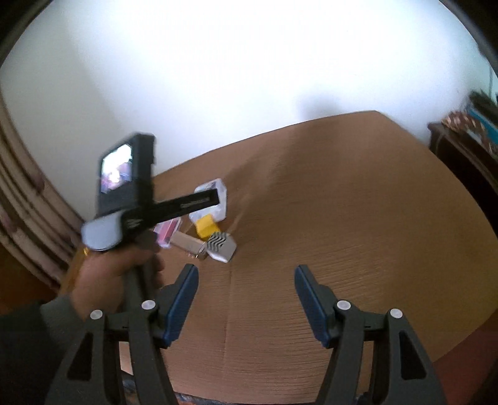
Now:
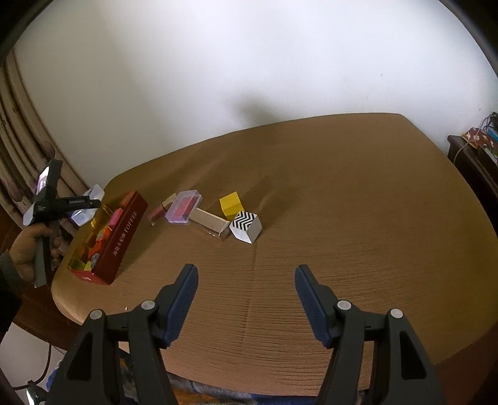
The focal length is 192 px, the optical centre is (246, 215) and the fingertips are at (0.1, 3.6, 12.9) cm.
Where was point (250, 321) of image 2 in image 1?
[230, 336]
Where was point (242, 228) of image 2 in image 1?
[215, 248]
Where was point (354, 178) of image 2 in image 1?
[330, 184]
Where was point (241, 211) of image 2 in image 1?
[214, 232]
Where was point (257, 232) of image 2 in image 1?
[232, 251]
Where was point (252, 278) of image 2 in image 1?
[229, 295]
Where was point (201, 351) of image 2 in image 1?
[185, 365]
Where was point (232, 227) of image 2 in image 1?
[207, 248]
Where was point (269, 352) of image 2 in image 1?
[250, 365]
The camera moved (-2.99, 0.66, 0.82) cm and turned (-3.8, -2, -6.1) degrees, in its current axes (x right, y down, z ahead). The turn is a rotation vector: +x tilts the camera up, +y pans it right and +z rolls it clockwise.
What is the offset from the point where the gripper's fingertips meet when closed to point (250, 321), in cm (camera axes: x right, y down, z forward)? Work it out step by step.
Same point in image 1: (230, 336)
Lens distortion: too large to triangulate
Depth ≈ 18.6 cm
Right of the camera ≈ 0.4 cm
Down from the camera ≈ 11.6 cm
From the fingertips = (right, down, depth) - fingertips = (0.4, 11.6, 18.6) - (0.1, 3.6, 12.9) = (0.3, 8.0, 5.7) cm
Would closing now pinch that exact spot? no
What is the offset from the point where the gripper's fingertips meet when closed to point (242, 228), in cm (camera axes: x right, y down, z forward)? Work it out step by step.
Same point in image 1: (215, 248)
Lens distortion: small
With the camera's turn undone = (215, 248) rotated by (3.8, 2, 6.1) degrees = (219, 232)
Shift in x = 219 - 242 = -23 px
Pixels from centre = 219 - 246 = -27 px
Depth = (focal length × move right - pixels from centre × move ahead) / shift = (192 × (-2.99) - (-27) × 0.82) / (-23) = (-574.08 - (-22.14)) / (-23) = -551.94 / (-23) = 24.0 cm
Right of the camera = (x - centre x) × depth / focal length = (242 - 246) × 24.0 / 192 = -0.5 cm
Down from the camera = (y - centre y) × depth / focal length = (228 - 215) × 24.0 / 192 = 1.6 cm
From the fingertips = (right, down, depth) - fingertips = (-0.5, 1.6, 24.0) - (0.1, 3.6, 12.9) = (-0.6, -2.0, 11.1) cm
Would closing now pinch that exact spot? no
